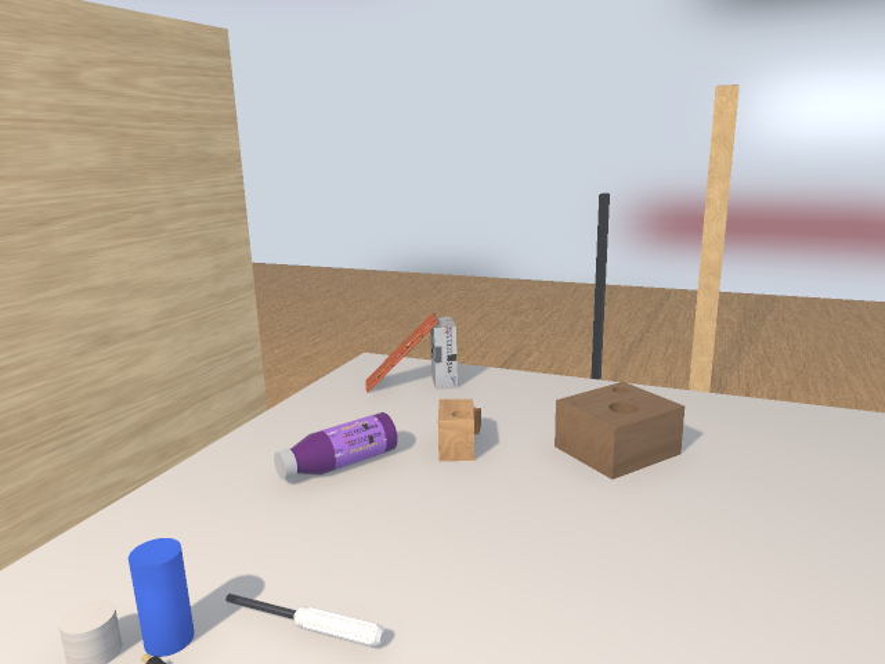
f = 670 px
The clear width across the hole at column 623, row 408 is 3.3 centimetres.
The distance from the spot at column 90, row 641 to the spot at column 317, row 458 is 28.0 centimetres.
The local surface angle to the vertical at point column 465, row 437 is 0°.
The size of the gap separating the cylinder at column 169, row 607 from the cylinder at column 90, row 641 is 1.5 centimetres.
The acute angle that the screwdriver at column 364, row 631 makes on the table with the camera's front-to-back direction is 69°.
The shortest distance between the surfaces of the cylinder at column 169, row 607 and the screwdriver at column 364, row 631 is 2.8 centimetres.
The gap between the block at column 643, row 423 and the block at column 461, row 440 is 9.4 centimetres.
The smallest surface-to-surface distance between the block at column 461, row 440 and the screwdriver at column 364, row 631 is 27.1 centimetres.
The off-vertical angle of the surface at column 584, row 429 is 0°.
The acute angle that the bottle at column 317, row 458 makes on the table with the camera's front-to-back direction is 53°.
